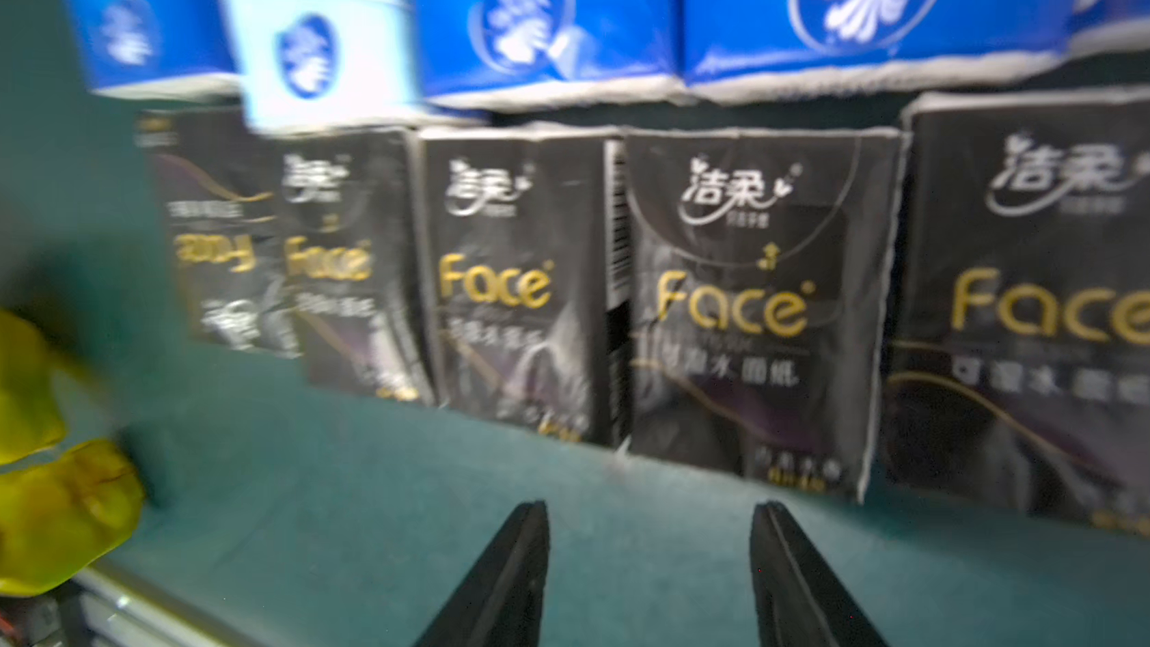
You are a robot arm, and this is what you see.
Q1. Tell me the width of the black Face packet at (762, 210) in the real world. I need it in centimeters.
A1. 4.3 centimeters, roughly.

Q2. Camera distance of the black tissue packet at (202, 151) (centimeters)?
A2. 11.7 centimeters from the camera.

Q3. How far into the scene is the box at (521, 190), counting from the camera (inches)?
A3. Maybe 3.5 inches.

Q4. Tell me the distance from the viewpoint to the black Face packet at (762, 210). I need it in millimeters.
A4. It's roughly 77 millimeters from the lens.

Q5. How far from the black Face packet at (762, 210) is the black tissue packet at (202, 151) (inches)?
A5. Around 5.4 inches, point to point.

